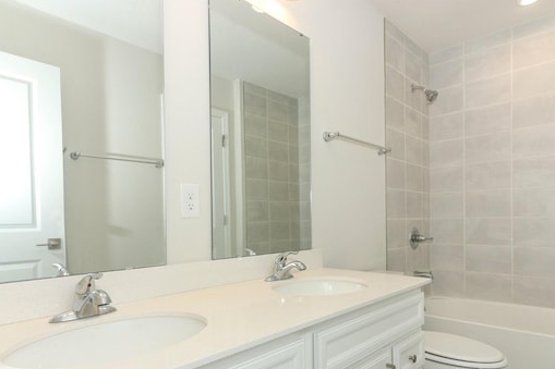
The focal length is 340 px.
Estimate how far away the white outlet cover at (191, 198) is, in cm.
115.9
